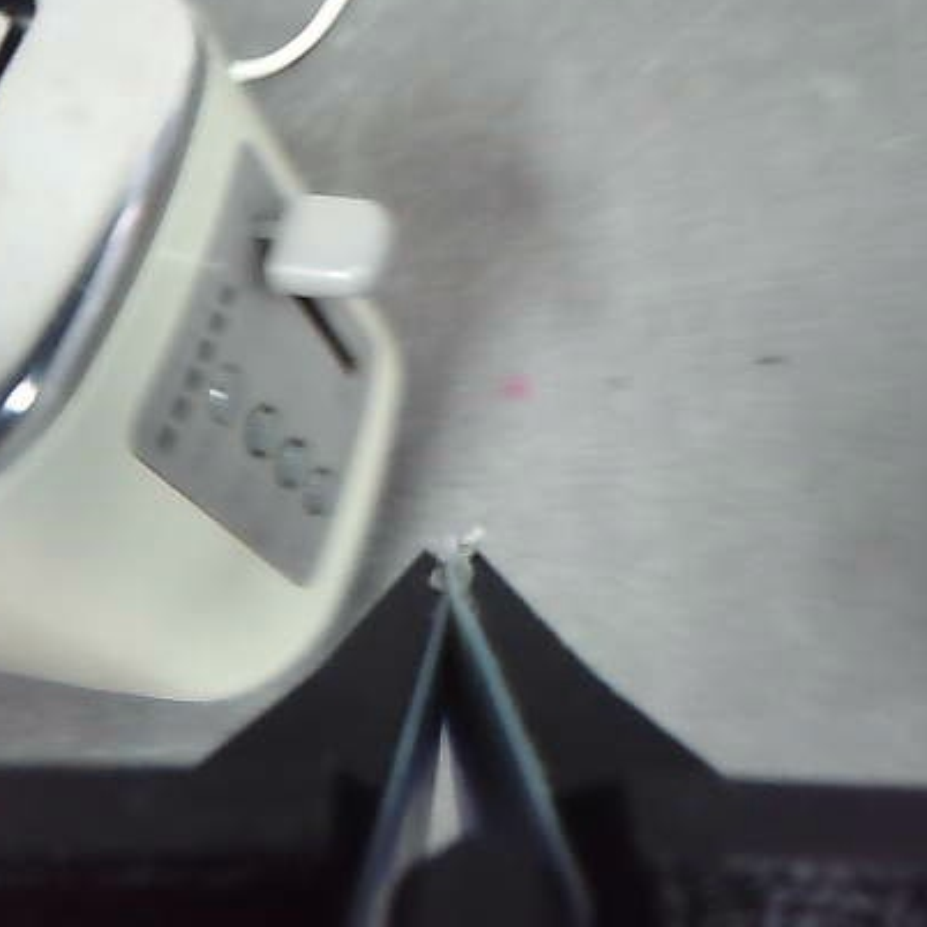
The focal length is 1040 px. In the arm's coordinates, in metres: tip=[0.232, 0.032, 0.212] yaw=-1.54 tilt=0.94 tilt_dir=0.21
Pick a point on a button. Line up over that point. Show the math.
Button: at (330, 245)
Where the gripper would land: (624, 818)
Offset right in the picture ~ -0.050 m
Offset up in the picture ~ 0.115 m
Picture right, in the arm's axes = (cos(yaw), sin(yaw)) = (cos(-1.54), sin(-1.54)) = (0.031, -1.000)
Picture up, in the arm's axes = (-sin(yaw), cos(yaw)) = (1.000, 0.031)
Move = offset right * picture right + offset up * picture up = -0.050 * (0.031, -1.000) + 0.115 * (1.000, 0.031) = (0.113, 0.054) m
Target = tip + move = (0.232, 0.032) + (0.113, 0.054) = (0.345, 0.086) m
Distance to move = sqrt(0.113**2 + 0.054**2) = 0.125 m
Lined up to begin with (within 0.02 m)? 0.125 >= 0.02, so no
